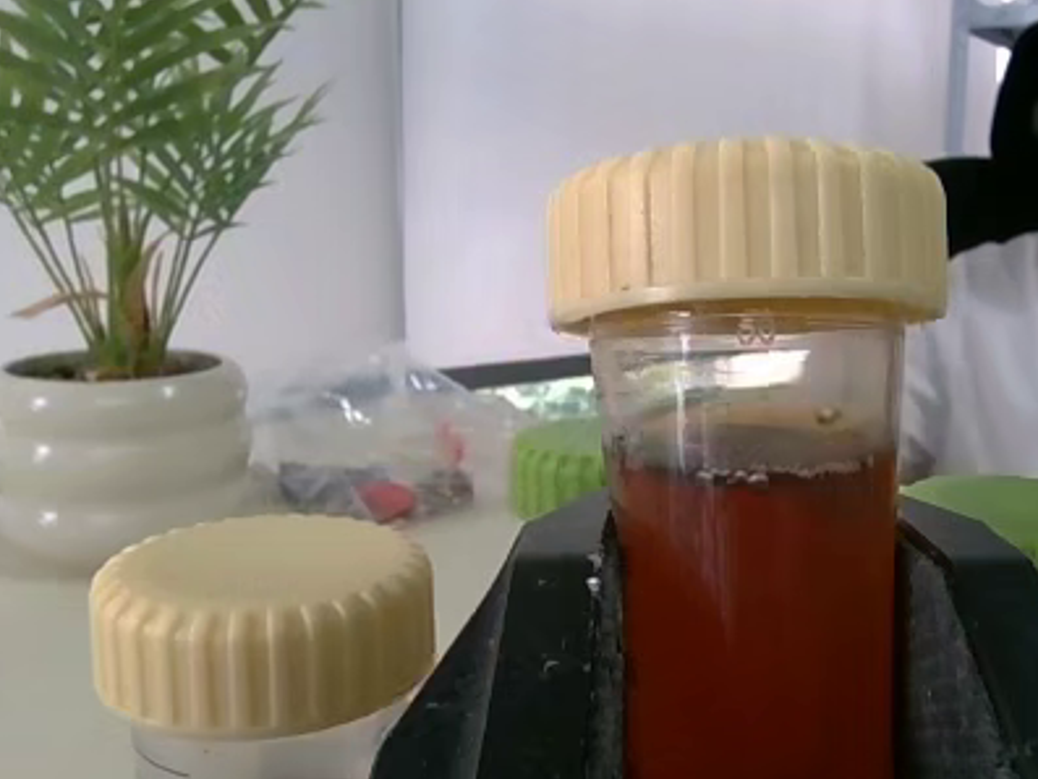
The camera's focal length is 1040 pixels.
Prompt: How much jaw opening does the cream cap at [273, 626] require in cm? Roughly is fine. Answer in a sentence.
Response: I'd say 3 centimetres.

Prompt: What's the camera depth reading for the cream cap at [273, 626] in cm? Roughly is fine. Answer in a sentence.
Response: It's 10 centimetres away.

